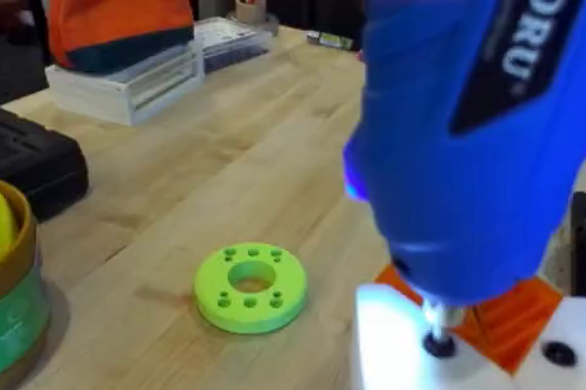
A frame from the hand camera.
The true width of the green disc @ (251, 277) is 8.6 cm.
